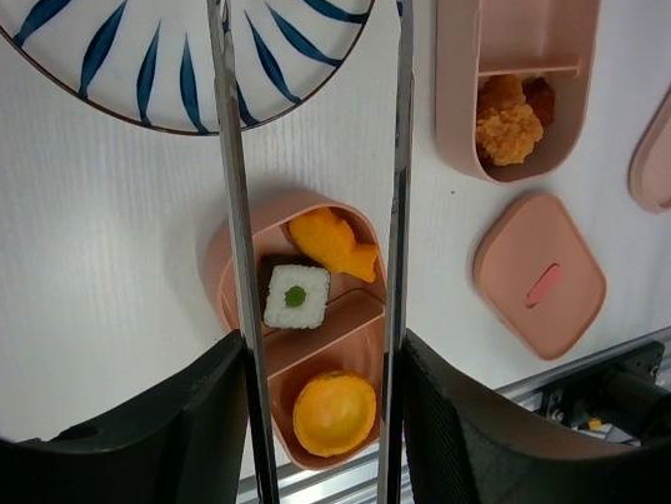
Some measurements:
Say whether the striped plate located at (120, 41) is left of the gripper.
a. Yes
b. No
a
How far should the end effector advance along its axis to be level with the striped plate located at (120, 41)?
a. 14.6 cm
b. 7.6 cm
a
